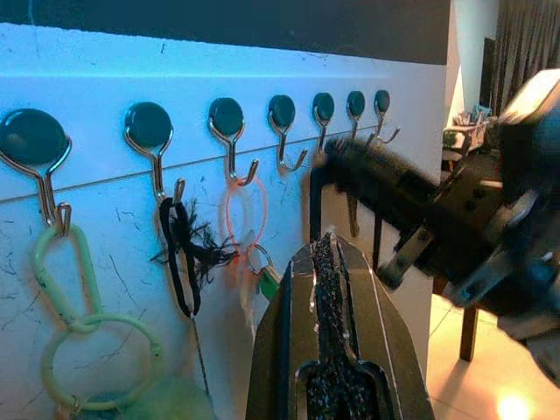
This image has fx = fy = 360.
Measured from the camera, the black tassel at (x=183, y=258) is 16.4 cm away.
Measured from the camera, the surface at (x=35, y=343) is 12.5 cm away.
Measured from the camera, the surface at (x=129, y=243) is 14.6 cm away.
